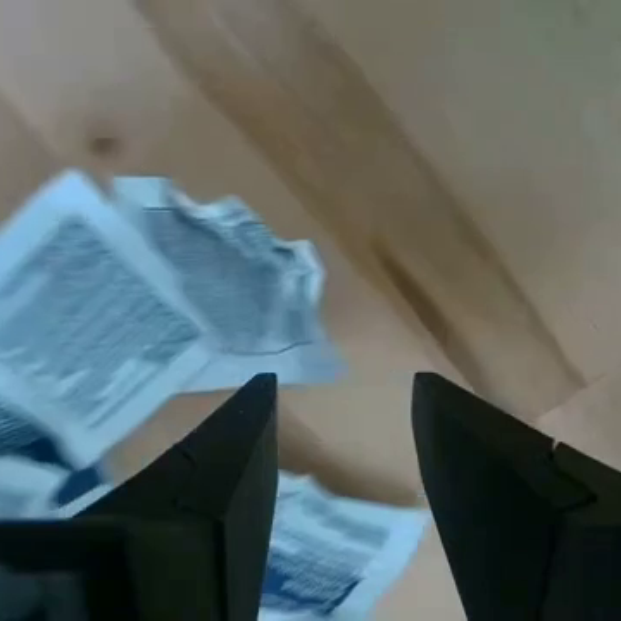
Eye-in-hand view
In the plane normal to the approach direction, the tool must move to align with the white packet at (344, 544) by 0.001 m to the left and 0.049 m down.
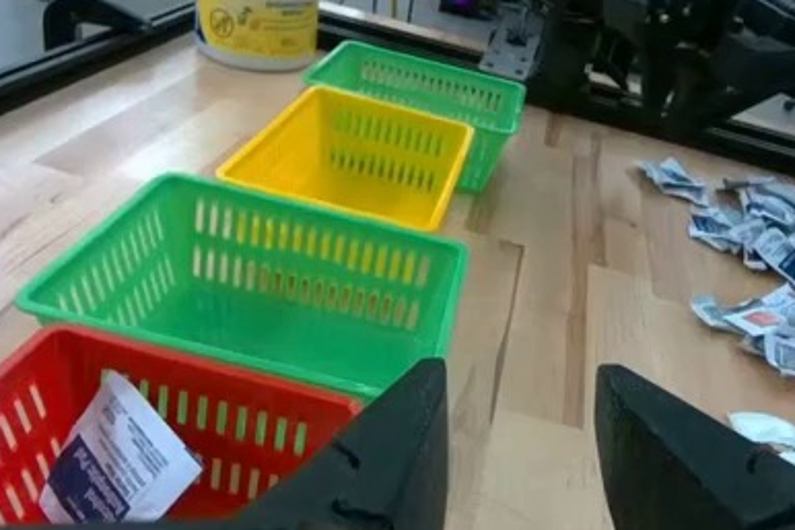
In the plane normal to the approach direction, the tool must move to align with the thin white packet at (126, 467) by 0.122 m to the left and 0.077 m down.
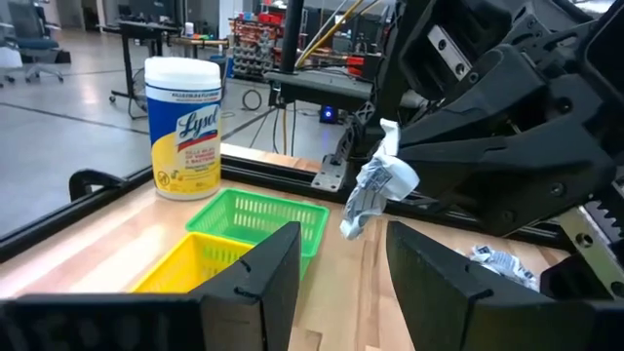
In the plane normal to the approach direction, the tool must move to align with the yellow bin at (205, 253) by 0.132 m to the left and 0.142 m down.
